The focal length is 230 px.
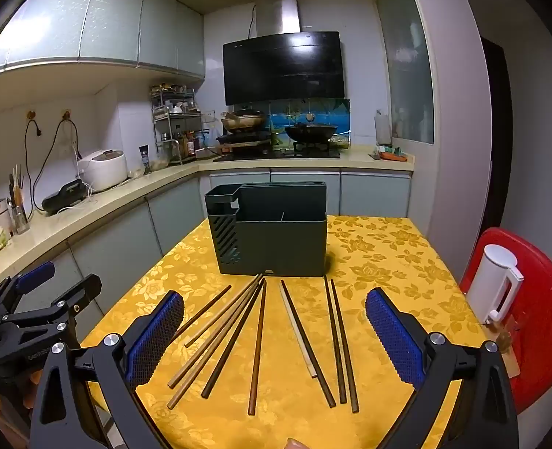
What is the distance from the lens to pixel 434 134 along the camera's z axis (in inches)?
27.09

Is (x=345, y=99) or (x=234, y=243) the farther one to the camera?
(x=345, y=99)

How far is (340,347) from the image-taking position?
0.858 ft

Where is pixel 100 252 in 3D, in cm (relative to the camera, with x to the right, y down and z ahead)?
(-62.9, 9.7, 62.7)

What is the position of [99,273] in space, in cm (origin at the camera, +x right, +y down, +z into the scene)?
(-63.5, 16.9, 61.2)

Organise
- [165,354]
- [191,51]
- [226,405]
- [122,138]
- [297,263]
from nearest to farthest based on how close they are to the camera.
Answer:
[226,405], [165,354], [297,263], [122,138], [191,51]

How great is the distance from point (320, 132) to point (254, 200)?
970 millimetres

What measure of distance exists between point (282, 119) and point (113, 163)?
1178 mm

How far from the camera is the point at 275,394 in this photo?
0.205m

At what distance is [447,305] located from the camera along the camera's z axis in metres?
0.288

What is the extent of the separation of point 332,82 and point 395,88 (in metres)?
0.430

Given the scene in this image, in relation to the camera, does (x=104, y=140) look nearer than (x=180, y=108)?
Yes

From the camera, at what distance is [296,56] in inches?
47.79

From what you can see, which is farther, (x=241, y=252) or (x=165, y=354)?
(x=241, y=252)

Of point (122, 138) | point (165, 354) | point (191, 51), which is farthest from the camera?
point (191, 51)

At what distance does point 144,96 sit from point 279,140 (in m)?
1.043

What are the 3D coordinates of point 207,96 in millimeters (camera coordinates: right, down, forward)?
(-556, -1049, 1569)

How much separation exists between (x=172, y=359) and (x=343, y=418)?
232 millimetres

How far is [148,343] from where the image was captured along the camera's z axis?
0.070m

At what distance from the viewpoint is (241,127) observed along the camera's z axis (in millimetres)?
1288

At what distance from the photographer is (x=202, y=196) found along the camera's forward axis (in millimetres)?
1320

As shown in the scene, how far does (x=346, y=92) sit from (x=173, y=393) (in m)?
1.748

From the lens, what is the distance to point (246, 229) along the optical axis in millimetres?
389
